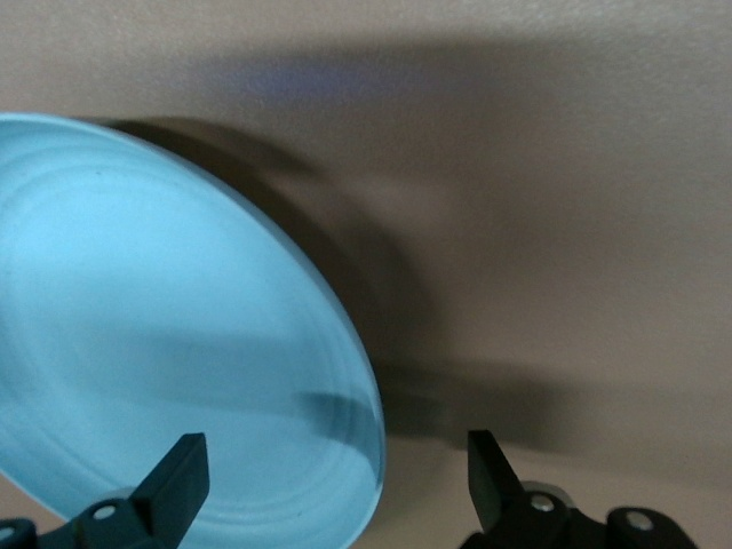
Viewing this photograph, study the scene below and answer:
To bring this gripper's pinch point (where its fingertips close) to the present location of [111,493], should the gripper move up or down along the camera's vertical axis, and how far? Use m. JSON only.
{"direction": "down", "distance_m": 0.047}

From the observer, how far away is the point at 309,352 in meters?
0.157

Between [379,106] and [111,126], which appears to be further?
[111,126]

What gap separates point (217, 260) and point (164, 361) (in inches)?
2.28

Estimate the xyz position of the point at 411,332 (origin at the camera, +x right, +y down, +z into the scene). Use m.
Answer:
(0.014, 0.019, 0.148)

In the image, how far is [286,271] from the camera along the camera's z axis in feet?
0.474

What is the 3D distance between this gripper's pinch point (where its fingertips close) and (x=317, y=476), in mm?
29

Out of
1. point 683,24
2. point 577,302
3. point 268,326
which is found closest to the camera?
point 683,24

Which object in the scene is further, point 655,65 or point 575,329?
point 575,329

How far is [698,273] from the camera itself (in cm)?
11.8

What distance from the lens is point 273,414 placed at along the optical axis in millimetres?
175

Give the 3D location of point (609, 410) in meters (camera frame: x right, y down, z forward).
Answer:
(0.077, 0.043, 0.141)

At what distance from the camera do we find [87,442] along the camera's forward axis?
0.212m

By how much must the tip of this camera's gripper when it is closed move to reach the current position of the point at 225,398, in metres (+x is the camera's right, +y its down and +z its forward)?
(-0.047, -0.010, 0.014)

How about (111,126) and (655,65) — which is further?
(111,126)

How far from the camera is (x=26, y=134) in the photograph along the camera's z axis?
13.8cm

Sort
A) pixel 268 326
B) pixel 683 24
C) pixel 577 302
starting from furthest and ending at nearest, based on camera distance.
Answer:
pixel 268 326 > pixel 577 302 > pixel 683 24

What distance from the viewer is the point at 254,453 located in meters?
0.187

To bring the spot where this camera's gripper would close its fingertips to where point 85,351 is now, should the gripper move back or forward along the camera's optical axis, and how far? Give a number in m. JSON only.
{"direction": "forward", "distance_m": 0.023}

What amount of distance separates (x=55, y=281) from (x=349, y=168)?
132mm

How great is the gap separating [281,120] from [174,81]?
0.115 feet

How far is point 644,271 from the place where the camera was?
0.396ft

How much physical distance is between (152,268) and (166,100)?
0.059 m

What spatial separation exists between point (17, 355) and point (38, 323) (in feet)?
0.084

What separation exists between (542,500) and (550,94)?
98mm

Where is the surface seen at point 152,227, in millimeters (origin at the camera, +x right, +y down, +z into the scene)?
(-75, -17, 152)

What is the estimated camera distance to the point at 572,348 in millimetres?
136
